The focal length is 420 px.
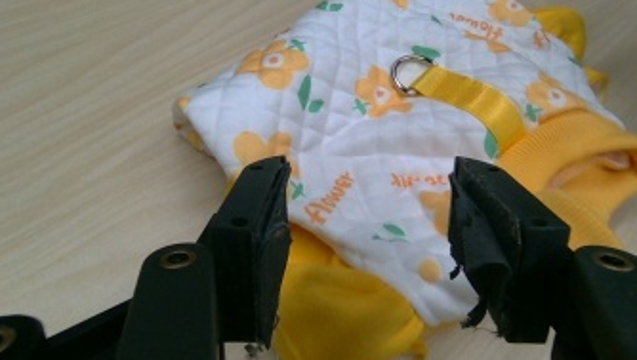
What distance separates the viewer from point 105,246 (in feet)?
0.521

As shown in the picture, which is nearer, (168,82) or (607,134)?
(607,134)

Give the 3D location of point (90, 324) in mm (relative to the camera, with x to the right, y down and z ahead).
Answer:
(-36, 23, 67)

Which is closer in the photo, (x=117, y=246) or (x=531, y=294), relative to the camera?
(x=531, y=294)

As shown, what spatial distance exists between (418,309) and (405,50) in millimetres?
124

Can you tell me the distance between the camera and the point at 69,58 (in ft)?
0.694

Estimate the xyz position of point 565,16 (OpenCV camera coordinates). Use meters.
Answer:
(0.149, -0.099, 0.239)

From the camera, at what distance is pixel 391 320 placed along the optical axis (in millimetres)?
119

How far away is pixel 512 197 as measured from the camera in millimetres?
80

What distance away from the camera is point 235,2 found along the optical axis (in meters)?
0.253

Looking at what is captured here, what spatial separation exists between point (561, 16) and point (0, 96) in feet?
0.987

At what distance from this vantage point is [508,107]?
17.1cm

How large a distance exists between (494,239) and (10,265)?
162 mm

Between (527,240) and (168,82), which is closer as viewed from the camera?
(527,240)

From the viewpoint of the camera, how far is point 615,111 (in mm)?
234

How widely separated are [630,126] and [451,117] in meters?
0.139

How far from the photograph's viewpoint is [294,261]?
0.446 ft
